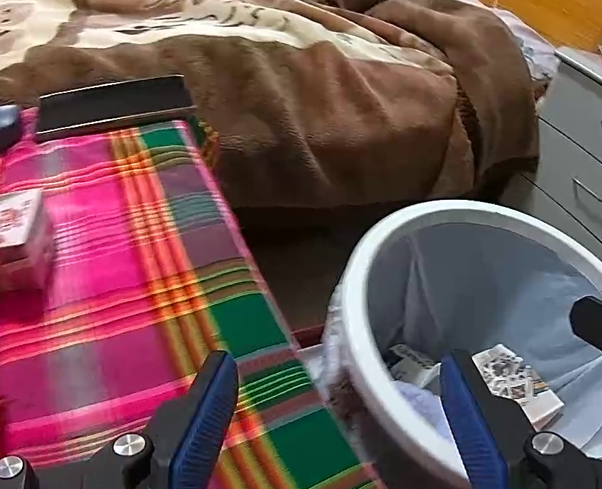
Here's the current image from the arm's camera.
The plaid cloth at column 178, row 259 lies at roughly 26 cm from the camera.
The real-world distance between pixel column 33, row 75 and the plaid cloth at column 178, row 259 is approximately 42 cm.
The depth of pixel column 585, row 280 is 30 cm.
